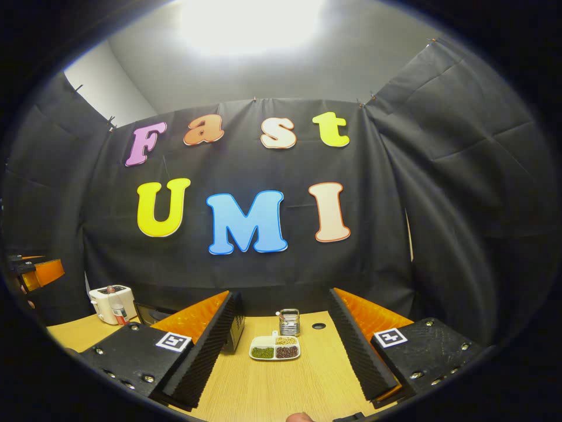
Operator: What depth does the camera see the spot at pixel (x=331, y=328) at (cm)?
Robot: 53.5 cm.
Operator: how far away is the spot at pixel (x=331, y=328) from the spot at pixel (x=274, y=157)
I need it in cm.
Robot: 86.3 cm.
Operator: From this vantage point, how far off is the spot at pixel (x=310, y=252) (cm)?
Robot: 76.4 cm.
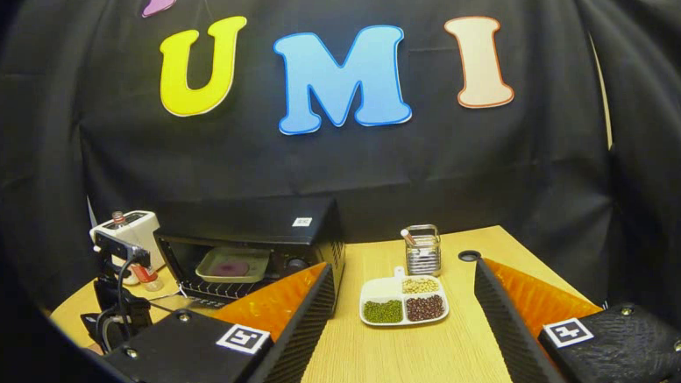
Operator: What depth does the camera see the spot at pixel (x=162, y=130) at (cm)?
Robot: 73.3 cm.
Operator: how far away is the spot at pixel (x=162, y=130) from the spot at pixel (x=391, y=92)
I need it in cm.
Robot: 70.5 cm.
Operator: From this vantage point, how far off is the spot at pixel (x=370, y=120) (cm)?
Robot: 65.1 cm.
